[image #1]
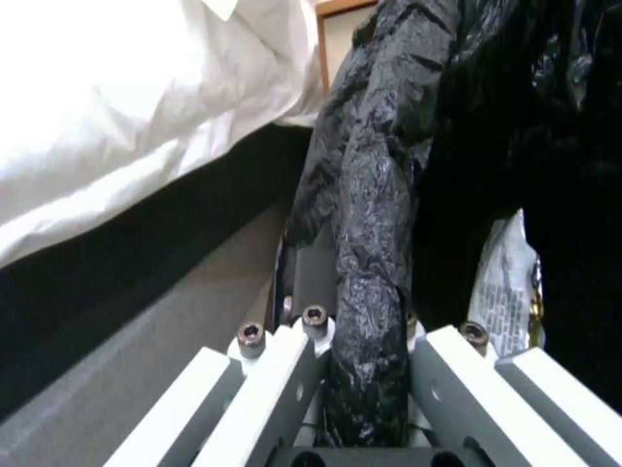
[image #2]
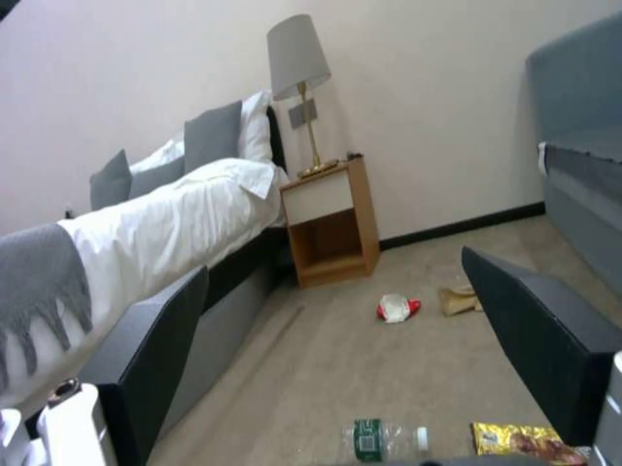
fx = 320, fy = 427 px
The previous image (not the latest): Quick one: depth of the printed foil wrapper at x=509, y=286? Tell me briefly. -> 19.1 cm from the camera.
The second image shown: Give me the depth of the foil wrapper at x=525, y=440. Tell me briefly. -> About 57.3 cm from the camera.
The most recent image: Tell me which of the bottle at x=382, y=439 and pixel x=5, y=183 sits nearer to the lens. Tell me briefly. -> The bottle at x=382, y=439, by the look of it.
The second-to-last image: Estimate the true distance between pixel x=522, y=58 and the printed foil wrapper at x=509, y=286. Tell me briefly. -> It comes to 9.7 cm.
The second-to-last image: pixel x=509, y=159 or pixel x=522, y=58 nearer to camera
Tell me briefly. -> Pixel x=522, y=58, I think.
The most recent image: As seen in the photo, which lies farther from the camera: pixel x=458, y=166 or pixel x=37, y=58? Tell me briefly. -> Pixel x=37, y=58 is further.
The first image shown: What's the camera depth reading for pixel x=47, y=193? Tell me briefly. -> 27.4 cm, roughly.
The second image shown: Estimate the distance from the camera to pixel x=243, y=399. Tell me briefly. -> Roughly 100.7 cm from the viewpoint.
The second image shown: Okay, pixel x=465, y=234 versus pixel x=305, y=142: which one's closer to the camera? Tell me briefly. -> Pretty sure it's pixel x=465, y=234.
